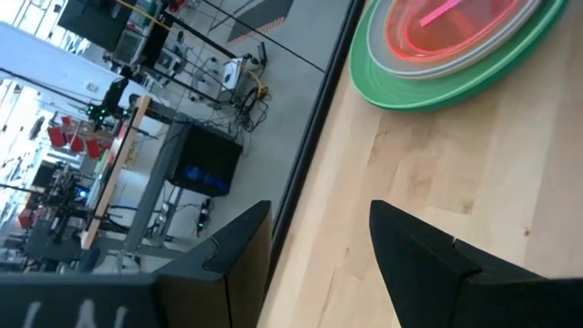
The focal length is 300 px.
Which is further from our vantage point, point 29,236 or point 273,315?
point 29,236

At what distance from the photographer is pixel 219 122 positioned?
3.072m

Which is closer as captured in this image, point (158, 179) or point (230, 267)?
point (230, 267)

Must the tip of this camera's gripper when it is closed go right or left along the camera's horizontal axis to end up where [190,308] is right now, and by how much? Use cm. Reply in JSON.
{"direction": "left", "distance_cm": 2.5}

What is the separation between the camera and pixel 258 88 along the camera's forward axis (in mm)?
2792

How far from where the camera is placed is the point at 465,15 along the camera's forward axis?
0.321 metres

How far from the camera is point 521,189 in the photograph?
10.27 inches

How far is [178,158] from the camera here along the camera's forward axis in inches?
93.90

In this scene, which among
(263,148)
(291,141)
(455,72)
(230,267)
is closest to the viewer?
(230,267)

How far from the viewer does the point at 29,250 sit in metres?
2.461

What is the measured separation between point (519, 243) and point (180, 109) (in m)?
3.182

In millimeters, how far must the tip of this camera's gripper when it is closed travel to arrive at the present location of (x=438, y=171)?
263

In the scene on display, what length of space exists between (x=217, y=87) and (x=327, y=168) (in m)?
3.176

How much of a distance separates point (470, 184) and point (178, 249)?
9.964 ft

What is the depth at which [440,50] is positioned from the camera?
1.058 ft

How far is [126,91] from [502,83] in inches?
125.62

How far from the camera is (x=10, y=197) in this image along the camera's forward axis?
3.294 meters

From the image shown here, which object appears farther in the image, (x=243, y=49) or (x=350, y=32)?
(x=243, y=49)

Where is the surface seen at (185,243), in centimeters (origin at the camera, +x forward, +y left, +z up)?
(287.5, 106.2, -74.8)

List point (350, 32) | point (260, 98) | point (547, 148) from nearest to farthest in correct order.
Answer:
point (547, 148) < point (350, 32) < point (260, 98)

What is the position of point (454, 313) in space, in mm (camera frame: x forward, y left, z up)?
(60, -33, -30)

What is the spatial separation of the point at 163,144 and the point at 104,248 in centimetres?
99.4

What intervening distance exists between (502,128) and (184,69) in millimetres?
3502

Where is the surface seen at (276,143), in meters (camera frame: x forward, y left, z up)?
(2.299, 0.137, 0.184)

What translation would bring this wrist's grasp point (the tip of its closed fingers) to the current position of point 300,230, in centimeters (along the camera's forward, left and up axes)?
(34.8, 0.1, -7.8)

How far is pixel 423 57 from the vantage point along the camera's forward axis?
0.332 m

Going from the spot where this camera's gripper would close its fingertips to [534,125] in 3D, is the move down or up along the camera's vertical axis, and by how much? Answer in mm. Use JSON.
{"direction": "up", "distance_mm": 58}
